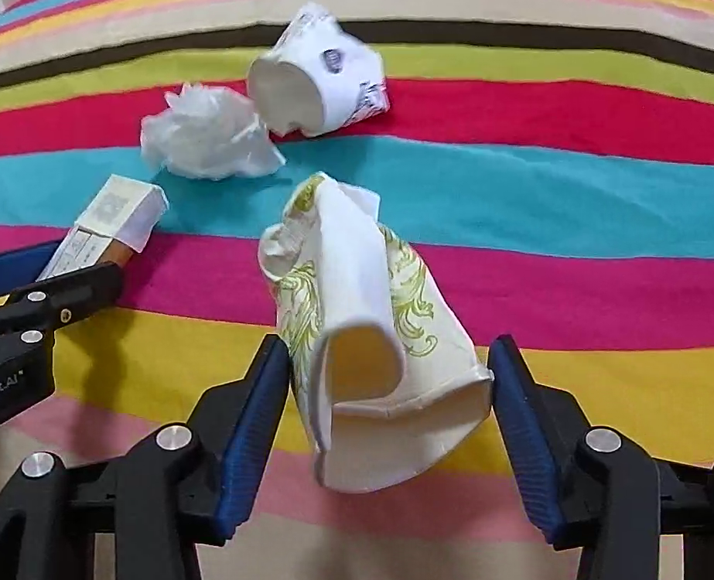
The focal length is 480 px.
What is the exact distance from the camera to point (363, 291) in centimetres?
10.2

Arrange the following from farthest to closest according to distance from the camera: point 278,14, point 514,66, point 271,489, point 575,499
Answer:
point 278,14 > point 514,66 > point 271,489 > point 575,499

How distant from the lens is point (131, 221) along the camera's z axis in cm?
19.1

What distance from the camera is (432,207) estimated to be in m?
0.200

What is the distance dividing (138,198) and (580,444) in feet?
0.639

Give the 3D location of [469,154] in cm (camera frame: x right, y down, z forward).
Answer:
(5.3, -6.4, 21.6)

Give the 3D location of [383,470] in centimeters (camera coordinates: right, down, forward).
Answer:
(0.6, 4.7, 11.7)

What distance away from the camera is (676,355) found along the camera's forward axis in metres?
0.148

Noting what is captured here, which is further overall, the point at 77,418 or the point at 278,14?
the point at 278,14

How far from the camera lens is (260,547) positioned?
5.20 inches

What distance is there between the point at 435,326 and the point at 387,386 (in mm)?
20

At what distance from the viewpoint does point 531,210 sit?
19.3cm

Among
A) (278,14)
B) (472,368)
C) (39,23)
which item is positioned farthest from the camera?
(39,23)

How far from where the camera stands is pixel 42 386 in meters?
0.111

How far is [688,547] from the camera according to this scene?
0.061 m

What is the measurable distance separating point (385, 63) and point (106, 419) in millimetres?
249

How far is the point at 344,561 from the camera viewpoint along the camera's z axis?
128 millimetres

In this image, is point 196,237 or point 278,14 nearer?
point 196,237

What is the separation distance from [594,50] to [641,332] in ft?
0.708

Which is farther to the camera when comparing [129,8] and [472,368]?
[129,8]

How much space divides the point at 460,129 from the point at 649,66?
6.26 inches

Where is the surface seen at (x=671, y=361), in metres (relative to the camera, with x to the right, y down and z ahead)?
(0.114, 0.030, 0.147)

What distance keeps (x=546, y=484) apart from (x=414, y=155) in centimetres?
17.7
